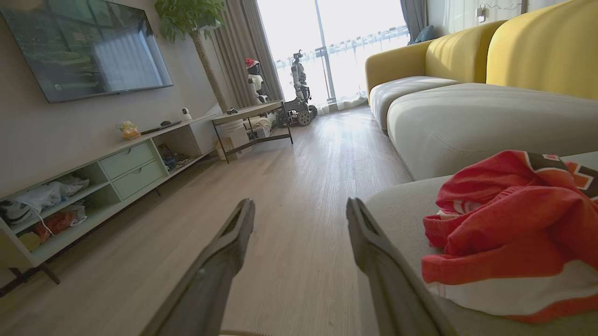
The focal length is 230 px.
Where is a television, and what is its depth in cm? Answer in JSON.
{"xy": [86, 38], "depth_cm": 165.9}
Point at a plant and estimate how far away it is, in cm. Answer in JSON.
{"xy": [188, 15], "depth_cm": 253.6}
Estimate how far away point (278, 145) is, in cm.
253.2
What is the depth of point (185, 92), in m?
2.656
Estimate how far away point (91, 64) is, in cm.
167.4
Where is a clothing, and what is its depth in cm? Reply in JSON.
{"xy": [514, 227], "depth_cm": 19.0}
